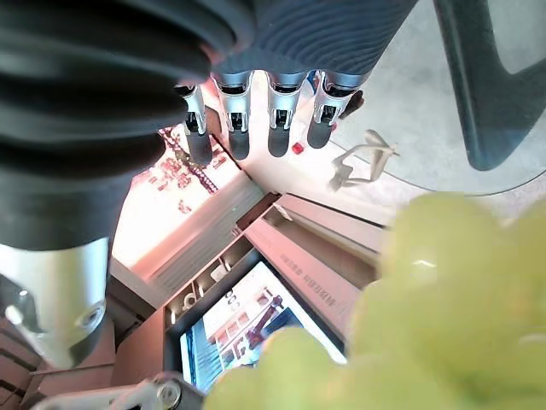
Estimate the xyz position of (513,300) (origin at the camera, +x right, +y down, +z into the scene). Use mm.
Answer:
(80, 25, 86)

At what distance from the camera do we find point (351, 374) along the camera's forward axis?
95 mm

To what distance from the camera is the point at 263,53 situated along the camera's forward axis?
0.078m

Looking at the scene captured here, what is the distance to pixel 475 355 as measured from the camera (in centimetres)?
8.3

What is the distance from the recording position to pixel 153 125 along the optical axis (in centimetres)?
6.4

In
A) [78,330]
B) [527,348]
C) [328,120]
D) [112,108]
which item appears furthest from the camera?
[328,120]

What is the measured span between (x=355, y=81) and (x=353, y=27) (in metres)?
0.028

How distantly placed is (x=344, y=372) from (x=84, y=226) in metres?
0.096

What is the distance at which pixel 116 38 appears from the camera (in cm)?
4.7

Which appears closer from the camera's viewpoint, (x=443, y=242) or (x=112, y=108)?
(x=112, y=108)

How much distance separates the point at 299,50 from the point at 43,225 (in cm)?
8.4

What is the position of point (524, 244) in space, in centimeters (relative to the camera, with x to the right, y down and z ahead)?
(9.3, 0.9, 9.6)

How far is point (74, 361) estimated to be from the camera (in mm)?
118

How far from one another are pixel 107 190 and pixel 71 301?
5.7 centimetres

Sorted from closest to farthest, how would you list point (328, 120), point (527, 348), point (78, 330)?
1. point (527, 348)
2. point (78, 330)
3. point (328, 120)

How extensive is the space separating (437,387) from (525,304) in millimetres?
38

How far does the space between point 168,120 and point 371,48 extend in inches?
2.38

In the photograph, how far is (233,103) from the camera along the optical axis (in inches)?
5.47

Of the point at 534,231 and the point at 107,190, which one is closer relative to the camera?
the point at 107,190

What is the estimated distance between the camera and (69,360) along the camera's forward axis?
0.116 m

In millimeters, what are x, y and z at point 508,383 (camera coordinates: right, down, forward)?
(69, 46, 75)

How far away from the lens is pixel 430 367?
87 mm

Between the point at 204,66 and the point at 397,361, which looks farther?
the point at 397,361
